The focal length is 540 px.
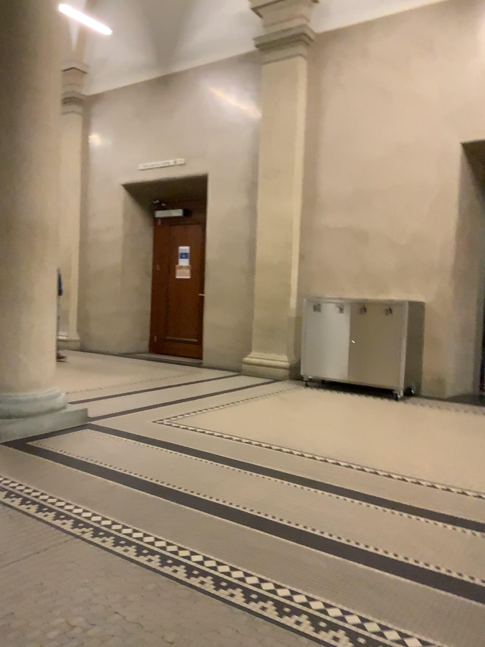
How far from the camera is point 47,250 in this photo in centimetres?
375

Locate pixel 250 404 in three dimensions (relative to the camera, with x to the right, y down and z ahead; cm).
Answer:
(8, 78, 477)

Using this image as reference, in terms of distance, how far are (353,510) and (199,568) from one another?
914 mm

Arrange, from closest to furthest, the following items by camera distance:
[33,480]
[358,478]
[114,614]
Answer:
1. [114,614]
2. [33,480]
3. [358,478]

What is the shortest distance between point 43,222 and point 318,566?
2847 millimetres

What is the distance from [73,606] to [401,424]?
3225 millimetres

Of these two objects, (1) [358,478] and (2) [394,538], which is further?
(1) [358,478]

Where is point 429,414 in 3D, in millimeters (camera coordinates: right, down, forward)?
(1641, 856, 4707)

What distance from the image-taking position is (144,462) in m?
3.08

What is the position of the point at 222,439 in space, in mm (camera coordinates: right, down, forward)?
(-130, 833, 3641)

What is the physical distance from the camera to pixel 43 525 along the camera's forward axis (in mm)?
2209

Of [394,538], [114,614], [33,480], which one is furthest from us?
[33,480]

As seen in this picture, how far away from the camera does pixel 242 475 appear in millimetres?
2959

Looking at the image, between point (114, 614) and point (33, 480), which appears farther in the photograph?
point (33, 480)

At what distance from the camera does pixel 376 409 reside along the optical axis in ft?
15.9

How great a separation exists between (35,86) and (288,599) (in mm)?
3439

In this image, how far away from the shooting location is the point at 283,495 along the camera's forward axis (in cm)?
269

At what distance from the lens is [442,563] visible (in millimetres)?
2043

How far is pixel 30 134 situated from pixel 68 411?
1942 mm

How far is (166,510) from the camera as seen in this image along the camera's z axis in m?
2.42

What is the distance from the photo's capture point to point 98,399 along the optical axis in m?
4.62

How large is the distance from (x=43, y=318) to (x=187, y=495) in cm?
182
